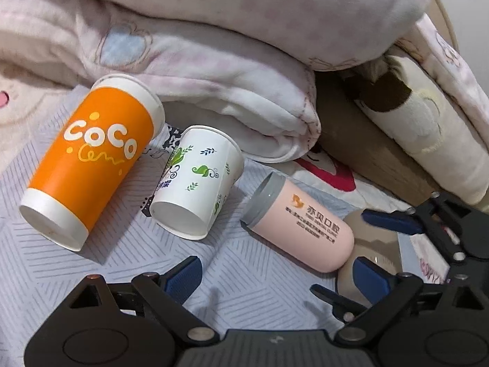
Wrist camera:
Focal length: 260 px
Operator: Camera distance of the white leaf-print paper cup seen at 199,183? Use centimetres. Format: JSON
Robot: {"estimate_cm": 18.8}
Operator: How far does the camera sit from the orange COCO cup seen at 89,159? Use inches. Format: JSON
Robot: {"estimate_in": 5.4}
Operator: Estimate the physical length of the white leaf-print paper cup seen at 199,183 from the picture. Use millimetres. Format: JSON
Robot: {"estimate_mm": 97}
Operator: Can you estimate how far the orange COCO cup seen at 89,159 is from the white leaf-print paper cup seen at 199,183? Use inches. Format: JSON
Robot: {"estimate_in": 3.4}
